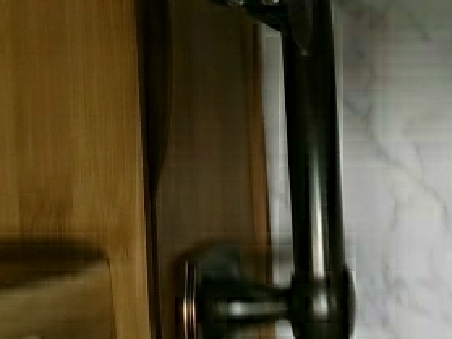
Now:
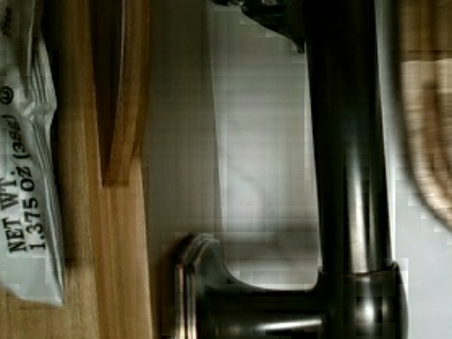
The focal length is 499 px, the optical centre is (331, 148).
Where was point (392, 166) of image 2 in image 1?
out of view
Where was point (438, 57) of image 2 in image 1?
out of view
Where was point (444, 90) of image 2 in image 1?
out of view
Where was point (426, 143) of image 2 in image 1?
out of view
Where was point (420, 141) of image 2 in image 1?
out of view
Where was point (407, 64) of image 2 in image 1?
out of view
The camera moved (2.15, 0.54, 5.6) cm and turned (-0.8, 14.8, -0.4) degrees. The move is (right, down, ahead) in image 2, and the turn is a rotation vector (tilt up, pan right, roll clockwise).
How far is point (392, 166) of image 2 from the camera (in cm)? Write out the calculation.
In image 1: out of view, so can't triangulate
Depth by eye ≈ 22.5 cm
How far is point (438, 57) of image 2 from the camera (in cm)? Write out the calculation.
In image 1: out of view, so can't triangulate
Depth by eye ≈ 21.1 cm
